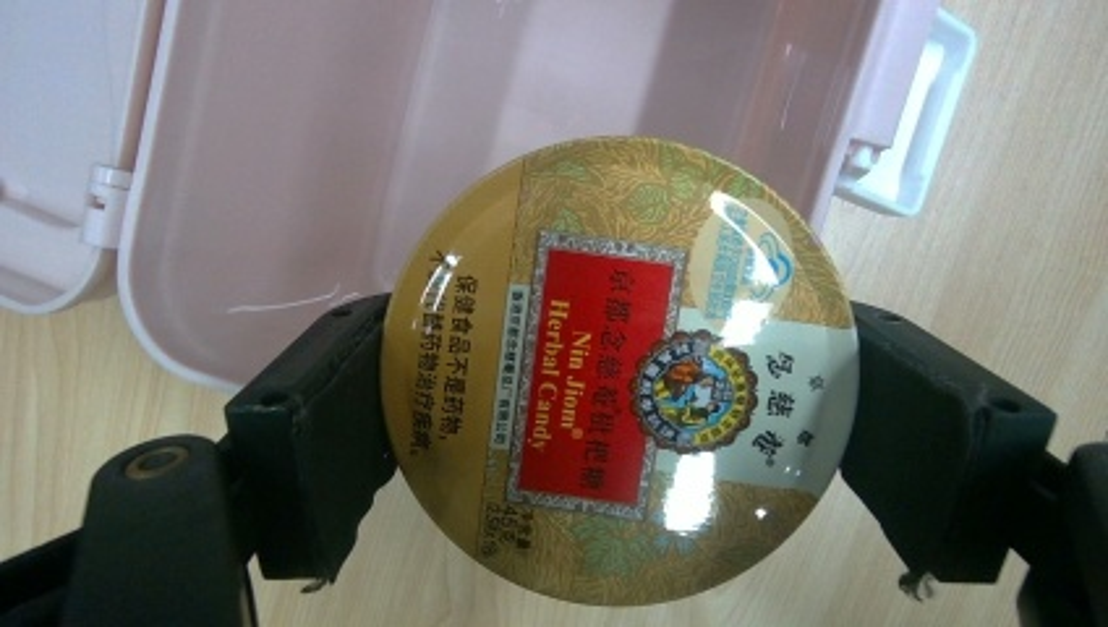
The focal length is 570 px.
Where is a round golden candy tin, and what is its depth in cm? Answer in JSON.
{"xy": [620, 356], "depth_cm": 8.1}
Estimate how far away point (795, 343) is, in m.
0.081
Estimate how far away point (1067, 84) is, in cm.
21.9
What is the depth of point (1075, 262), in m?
0.225
